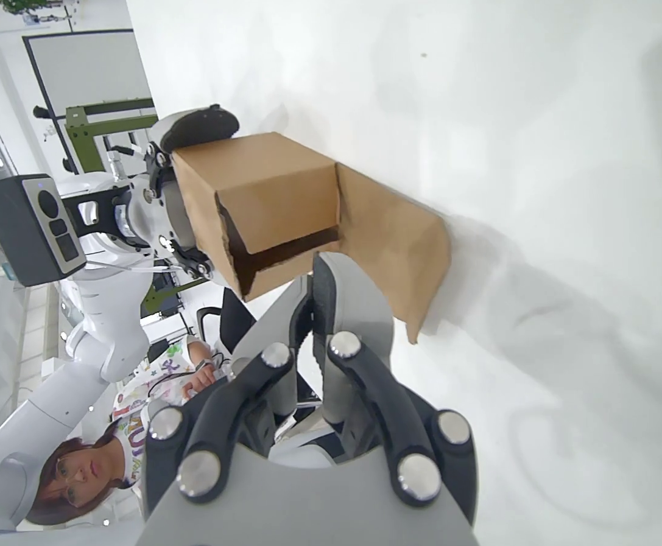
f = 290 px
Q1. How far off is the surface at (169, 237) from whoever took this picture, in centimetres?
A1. 23 centimetres

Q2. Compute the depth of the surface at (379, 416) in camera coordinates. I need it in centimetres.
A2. 7 centimetres

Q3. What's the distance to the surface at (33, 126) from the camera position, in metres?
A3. 4.02 metres

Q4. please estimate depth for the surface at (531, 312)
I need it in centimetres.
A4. 12 centimetres

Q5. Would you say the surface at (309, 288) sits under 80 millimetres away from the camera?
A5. no

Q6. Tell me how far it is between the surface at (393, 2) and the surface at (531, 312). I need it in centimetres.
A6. 14 centimetres

